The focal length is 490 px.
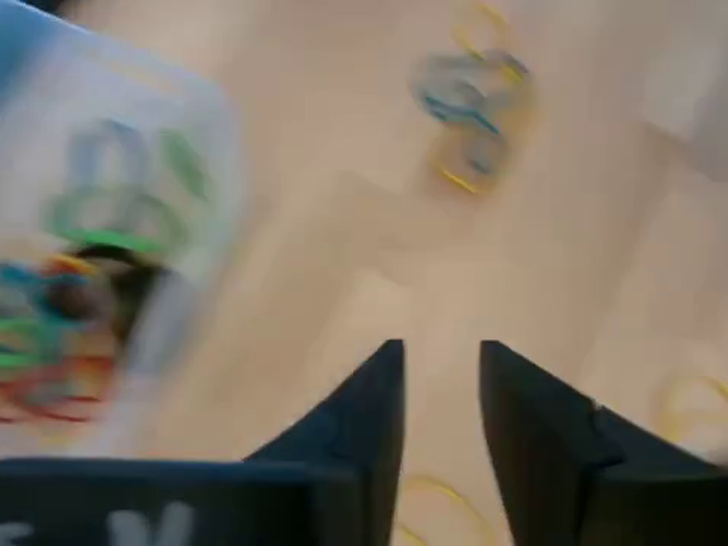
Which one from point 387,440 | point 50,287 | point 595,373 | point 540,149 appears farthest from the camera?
point 540,149

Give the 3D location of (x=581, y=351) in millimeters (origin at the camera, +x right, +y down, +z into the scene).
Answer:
(126, 45, 278)

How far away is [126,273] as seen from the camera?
0.262m

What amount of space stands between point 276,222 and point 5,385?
0.552 feet

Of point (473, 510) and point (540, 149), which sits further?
point (540, 149)

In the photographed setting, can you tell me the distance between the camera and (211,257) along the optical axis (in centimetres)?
28.3

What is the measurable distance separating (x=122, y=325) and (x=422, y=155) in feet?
0.638

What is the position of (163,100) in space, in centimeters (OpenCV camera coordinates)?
(-12.0, -10.3, 29.8)

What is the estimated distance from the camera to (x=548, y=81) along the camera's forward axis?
30.7 centimetres

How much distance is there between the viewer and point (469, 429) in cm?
26.9

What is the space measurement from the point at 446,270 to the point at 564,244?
0.074 meters

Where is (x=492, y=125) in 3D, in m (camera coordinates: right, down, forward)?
(0.079, -0.091, 0.301)

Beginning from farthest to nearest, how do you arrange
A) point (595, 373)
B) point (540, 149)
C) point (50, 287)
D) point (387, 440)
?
point (540, 149) → point (595, 373) → point (50, 287) → point (387, 440)

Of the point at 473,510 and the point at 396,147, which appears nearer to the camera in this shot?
the point at 473,510

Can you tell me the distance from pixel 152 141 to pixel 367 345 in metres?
0.174

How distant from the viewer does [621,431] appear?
6.4 cm

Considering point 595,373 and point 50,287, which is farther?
point 595,373

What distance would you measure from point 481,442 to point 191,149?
237 mm

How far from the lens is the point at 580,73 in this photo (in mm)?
309

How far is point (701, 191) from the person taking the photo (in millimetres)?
296

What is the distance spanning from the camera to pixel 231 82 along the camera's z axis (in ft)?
0.990

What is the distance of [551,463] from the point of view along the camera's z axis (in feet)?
0.217

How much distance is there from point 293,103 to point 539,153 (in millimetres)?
153
